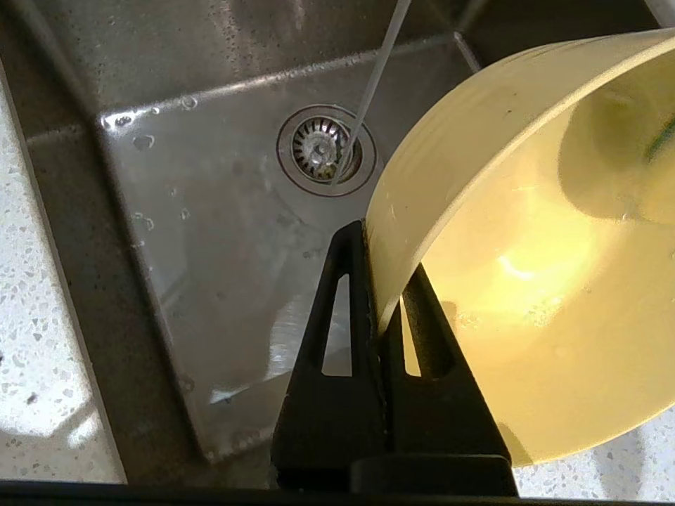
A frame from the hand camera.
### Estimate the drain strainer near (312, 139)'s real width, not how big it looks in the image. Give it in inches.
5 in

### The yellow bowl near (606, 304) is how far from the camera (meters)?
0.16 m

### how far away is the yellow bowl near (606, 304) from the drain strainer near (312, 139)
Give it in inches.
17 in

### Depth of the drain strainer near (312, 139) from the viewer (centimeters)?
55 cm

